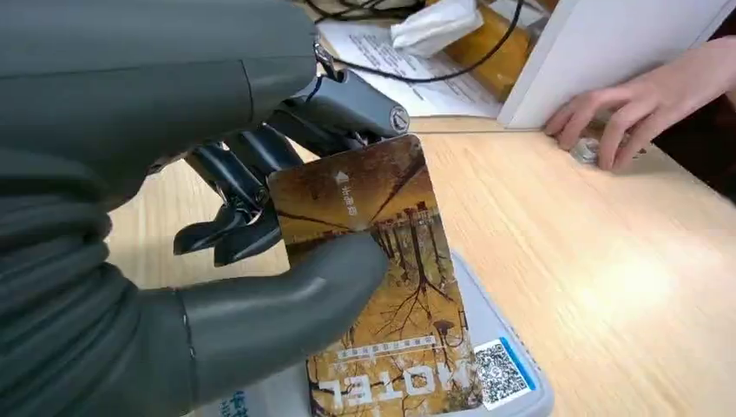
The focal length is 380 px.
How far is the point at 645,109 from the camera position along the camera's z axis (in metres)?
0.373

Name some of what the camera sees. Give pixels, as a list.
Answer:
- card (383, 286)

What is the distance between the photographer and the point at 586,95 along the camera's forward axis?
392mm
